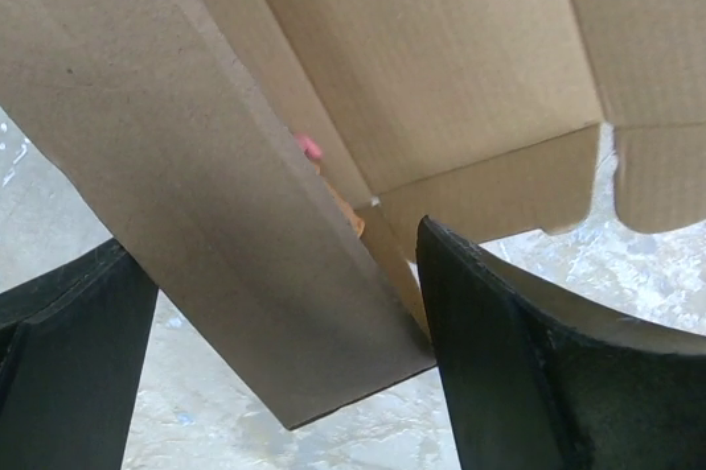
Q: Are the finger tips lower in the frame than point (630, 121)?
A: yes
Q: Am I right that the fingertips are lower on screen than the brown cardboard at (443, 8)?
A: yes
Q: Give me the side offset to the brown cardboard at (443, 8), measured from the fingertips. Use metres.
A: right: 0.052 m
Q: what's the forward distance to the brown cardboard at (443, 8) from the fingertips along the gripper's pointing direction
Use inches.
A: 2.8 in
